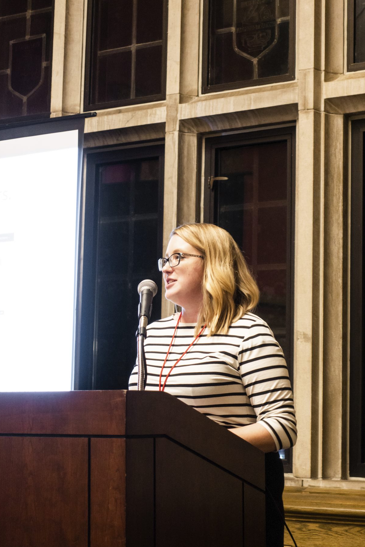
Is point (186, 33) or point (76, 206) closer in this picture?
point (76, 206)

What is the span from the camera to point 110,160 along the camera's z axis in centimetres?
404

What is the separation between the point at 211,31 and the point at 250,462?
290 cm

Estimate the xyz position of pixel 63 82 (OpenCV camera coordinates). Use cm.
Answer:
(-70, -113, 406)

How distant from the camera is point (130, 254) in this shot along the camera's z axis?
390 cm

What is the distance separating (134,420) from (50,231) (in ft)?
6.23

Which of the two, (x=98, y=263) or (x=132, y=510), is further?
(x=98, y=263)

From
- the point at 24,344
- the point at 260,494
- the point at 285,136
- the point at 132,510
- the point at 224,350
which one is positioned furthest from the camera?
the point at 285,136

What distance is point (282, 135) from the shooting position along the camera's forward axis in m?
3.63

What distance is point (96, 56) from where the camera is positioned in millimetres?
4125

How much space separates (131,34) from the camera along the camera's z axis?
13.3ft

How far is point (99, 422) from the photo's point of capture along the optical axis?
1.15 m

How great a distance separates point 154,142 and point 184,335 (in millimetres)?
2032

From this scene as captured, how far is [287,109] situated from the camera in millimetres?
3523

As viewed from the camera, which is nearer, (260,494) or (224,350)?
(260,494)

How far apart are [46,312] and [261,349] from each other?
1.26 metres

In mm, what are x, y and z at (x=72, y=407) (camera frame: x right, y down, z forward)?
(-189, 231, 1181)

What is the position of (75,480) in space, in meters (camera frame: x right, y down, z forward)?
(-0.18, 0.35, 1.15)

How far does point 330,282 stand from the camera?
131 inches

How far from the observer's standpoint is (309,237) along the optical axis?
3.32 meters

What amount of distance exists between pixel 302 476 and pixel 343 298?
87 centimetres

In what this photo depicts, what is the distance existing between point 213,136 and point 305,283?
103 centimetres

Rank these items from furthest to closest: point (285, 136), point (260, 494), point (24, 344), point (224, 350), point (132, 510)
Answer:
point (285, 136) > point (24, 344) > point (224, 350) > point (260, 494) > point (132, 510)
